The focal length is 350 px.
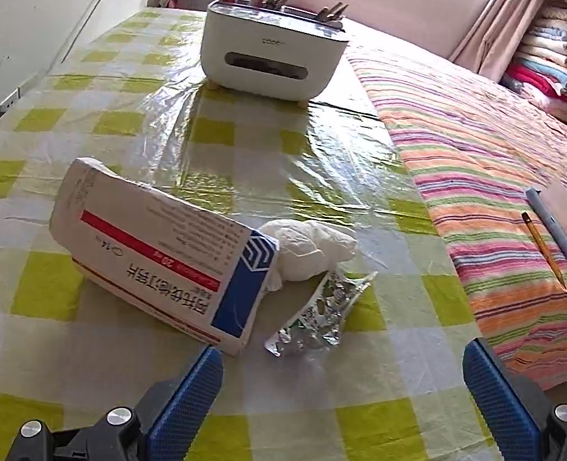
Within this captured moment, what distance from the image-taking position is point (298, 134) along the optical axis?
426mm

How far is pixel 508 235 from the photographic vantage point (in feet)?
1.270

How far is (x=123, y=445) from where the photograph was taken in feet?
0.208

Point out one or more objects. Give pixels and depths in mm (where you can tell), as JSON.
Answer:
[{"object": "striped bed", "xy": [513, 136]}, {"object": "white organiser box", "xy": [274, 51], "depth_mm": 405}, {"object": "checked bench", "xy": [287, 460], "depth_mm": 167}, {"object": "pencil case", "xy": [564, 221], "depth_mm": 418}]

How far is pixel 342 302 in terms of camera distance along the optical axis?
24.2cm

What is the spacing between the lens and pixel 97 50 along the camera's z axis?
496 mm

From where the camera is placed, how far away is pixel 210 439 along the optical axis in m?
0.167

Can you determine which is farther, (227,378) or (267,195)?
(267,195)

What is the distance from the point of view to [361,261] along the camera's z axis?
294 mm

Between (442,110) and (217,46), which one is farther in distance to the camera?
(442,110)

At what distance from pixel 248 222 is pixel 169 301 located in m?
0.116

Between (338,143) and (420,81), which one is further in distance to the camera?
(420,81)

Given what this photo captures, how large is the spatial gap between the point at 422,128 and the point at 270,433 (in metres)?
0.554

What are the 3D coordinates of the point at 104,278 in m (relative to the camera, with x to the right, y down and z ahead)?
(-0.115, 0.028, 0.199)

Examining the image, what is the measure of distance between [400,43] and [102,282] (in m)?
1.353

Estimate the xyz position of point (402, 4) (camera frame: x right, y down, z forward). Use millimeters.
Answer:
(809, -1730, 2120)

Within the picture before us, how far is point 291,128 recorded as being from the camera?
0.433 metres

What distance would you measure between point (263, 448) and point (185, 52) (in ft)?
1.987
